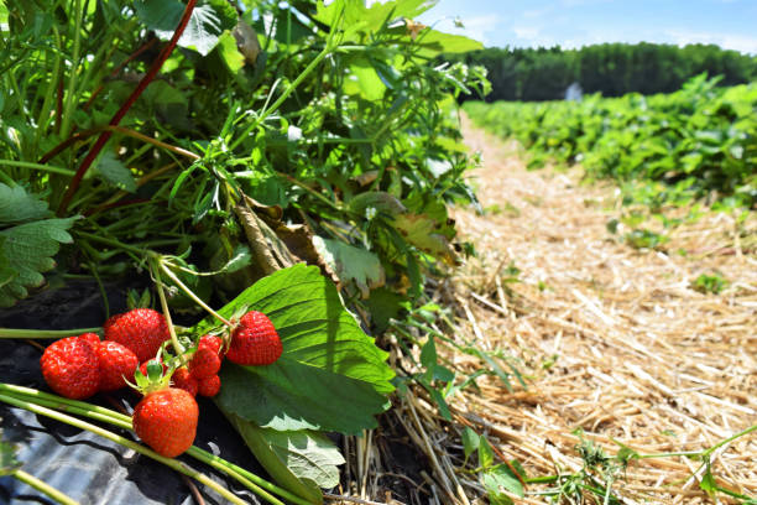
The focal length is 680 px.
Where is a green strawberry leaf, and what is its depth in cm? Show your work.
Position in the image: (307, 360)
Opposite edges: (255, 284), (356, 432)
Span in pixels = √((356 - 255)² + (432 - 284)²) = 179 px
True span ≈ 9.8 cm
Distance from the camera = focal length · true span / span in pixels = 680 · 9.8 / 179 = 37.2 cm
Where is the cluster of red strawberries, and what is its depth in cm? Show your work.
Position in the image: (161, 388)
Opposite edges: (45, 375), (280, 355)
Span in pixels = √((280 - 45)² + (375 - 355)²) = 236 px
True span ≈ 11.3 cm
Distance from the camera = focal length · true span / span in pixels = 680 · 11.3 / 236 = 32.6 cm
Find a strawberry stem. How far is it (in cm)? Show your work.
Position in the image: (166, 311)
Opposite edges: (151, 256), (183, 364)
Span in pixels = √((183 - 151)² + (364 - 256)²) = 113 px
True span ≈ 5.3 cm
Distance from the camera = focal length · true span / span in pixels = 680 · 5.3 / 113 = 31.9 cm
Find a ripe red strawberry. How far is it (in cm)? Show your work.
Position in the image: (167, 421)
Opposite edges: (165, 389), (168, 457)
Span in pixels = √((168 - 165)² + (457 - 389)²) = 68 px
True span ≈ 3.0 cm
Distance from the camera = focal length · true span / span in pixels = 680 · 3.0 / 68 = 30.0 cm
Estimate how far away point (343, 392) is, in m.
0.369
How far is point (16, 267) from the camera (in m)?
0.341
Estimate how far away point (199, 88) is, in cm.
52.7
